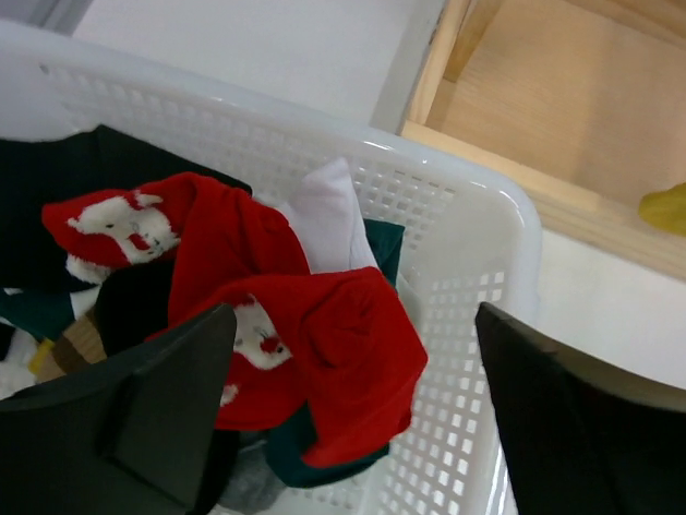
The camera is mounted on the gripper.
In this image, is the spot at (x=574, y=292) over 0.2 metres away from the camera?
Yes
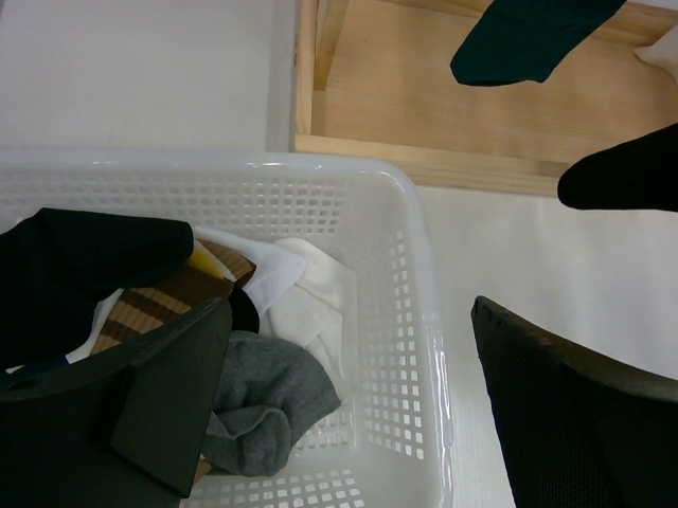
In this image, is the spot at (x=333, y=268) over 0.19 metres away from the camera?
Yes
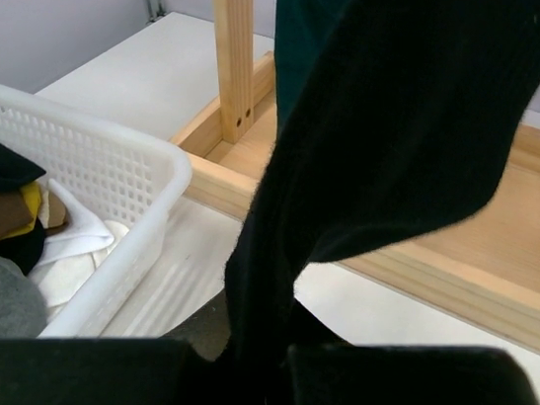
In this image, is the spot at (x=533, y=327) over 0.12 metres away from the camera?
Yes
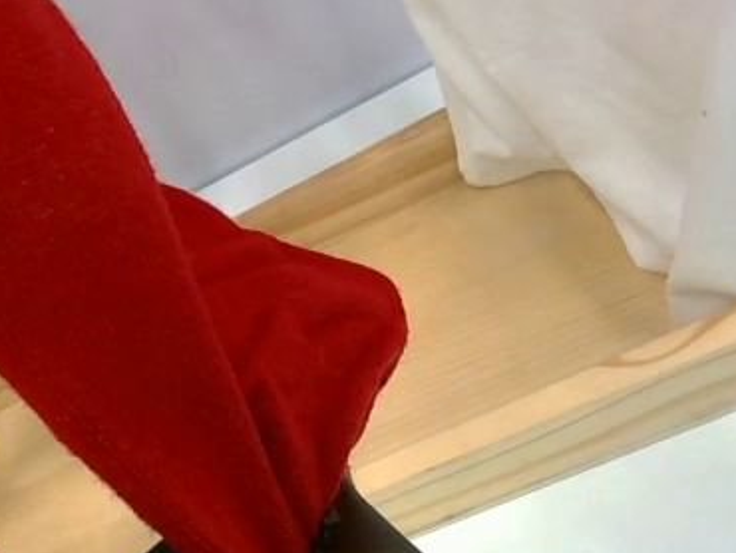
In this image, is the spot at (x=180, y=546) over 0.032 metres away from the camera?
Yes
